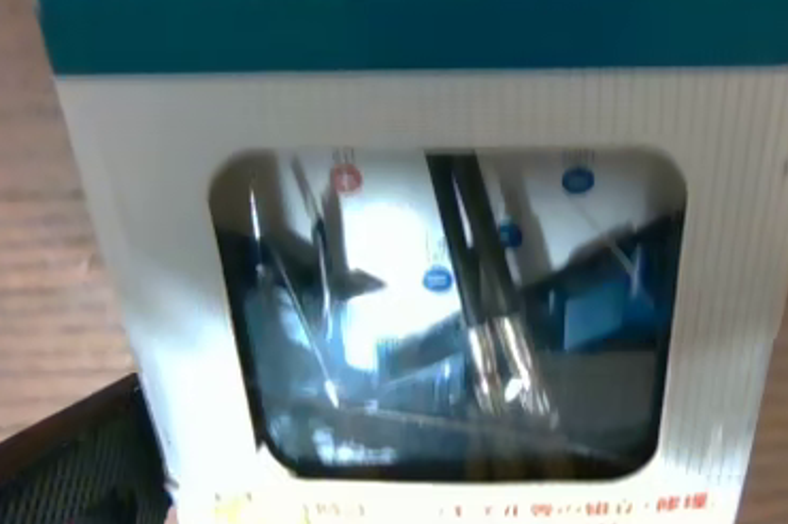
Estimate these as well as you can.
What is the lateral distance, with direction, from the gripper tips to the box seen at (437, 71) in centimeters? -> left: 0.5 centimeters
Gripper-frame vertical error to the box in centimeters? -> up: 5.3 centimeters
